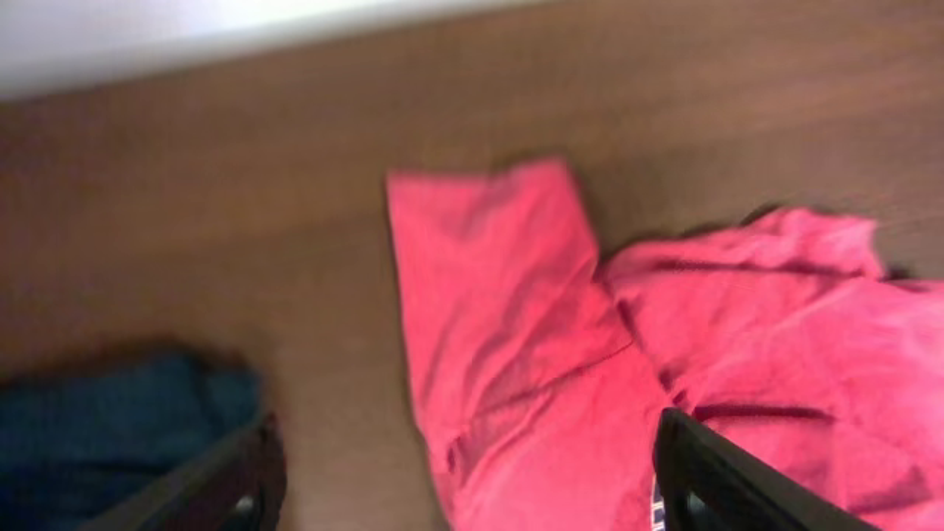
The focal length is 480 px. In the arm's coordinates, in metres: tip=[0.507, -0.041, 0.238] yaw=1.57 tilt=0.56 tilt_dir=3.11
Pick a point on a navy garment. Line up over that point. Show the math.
Navy garment: at (103, 429)
Going straight down, the gripper lands at: (464, 348)
Offset right in the image ≈ -0.229 m
Offset up in the image ≈ -0.053 m
Image right, in the arm's axes = (cos(yaw), sin(yaw)) = (cos(1.57), sin(1.57)) = (0.001, 1.000)
Image up, in the arm's axes = (-sin(yaw), cos(yaw)) = (-1.000, 0.001)
Move = offset right * image right + offset up * image up = -0.229 * (0.001, 1.000) + (-0.053) * (-1.000, 0.001) = (0.053, -0.229) m
Goal = tip + move = (0.507, -0.041) + (0.053, -0.229) = (0.560, -0.270) m
Distance to move = sqrt(0.053^2 + (-0.229)^2) = 0.235 m
Lined up before the move (within 0.02 m)? 0.235 >= 0.02, so no
